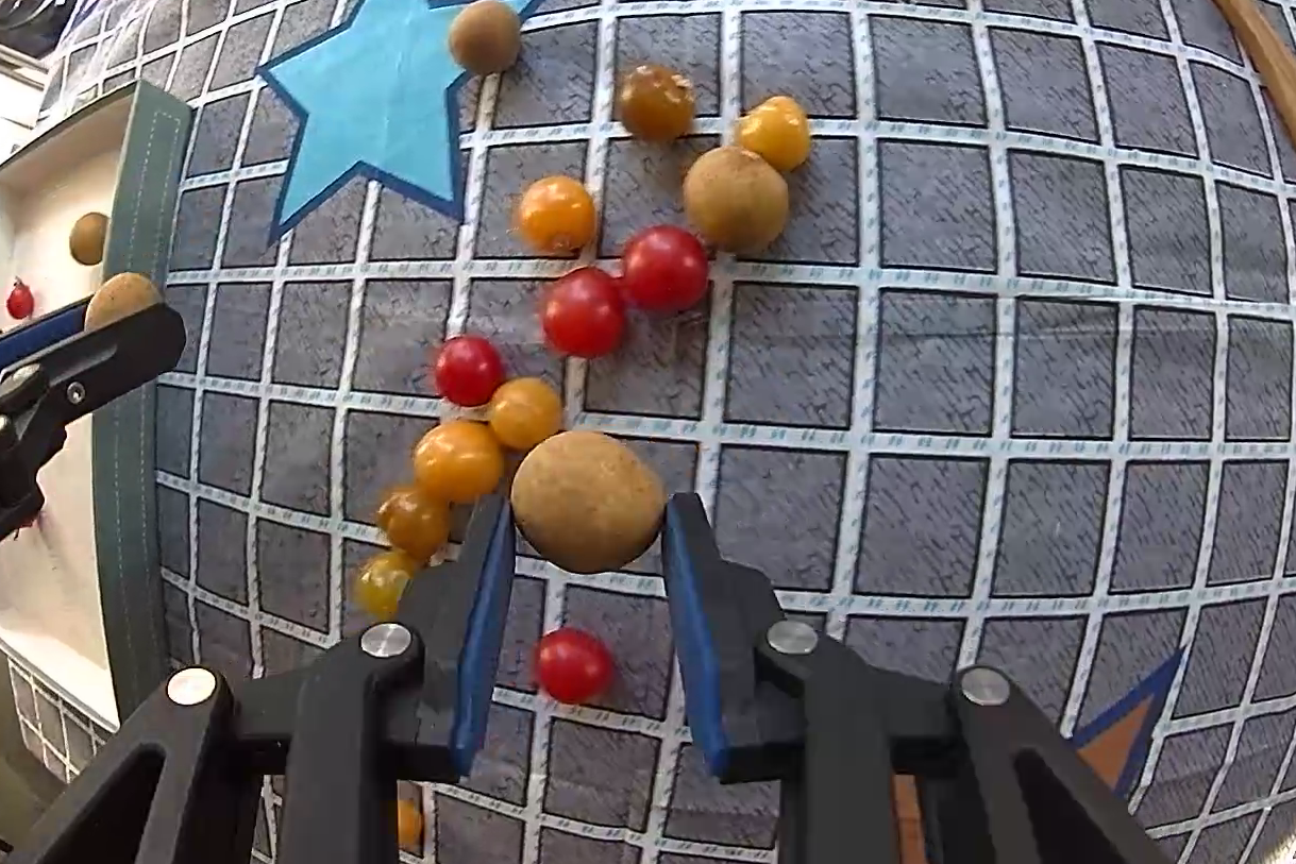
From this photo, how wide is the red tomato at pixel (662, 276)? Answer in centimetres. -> 2.1
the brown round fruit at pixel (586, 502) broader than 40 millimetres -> No.
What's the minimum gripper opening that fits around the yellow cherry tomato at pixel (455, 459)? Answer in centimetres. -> 2.5
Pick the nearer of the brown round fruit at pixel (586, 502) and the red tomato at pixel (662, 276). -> brown round fruit
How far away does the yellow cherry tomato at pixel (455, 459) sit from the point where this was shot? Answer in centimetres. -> 17.4
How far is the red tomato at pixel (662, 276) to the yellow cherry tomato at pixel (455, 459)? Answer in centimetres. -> 7.4
